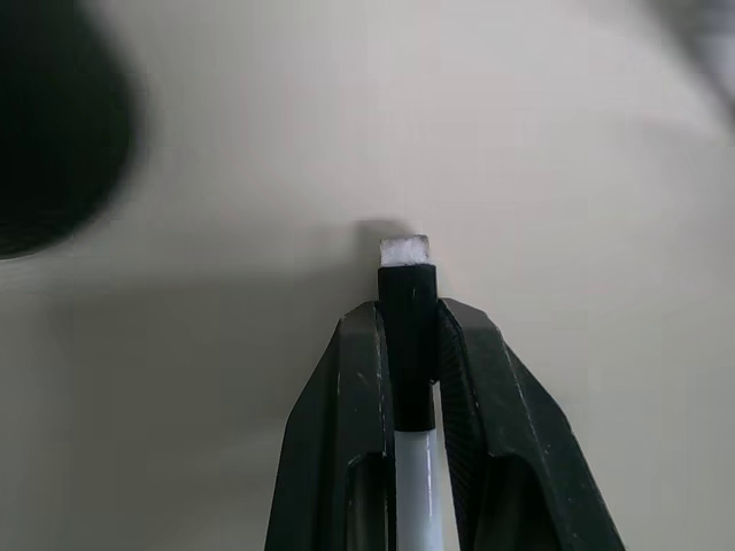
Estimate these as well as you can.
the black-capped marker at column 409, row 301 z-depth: 0.095m.
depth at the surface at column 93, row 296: 0.095m.
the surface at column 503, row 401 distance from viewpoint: 0.065m.
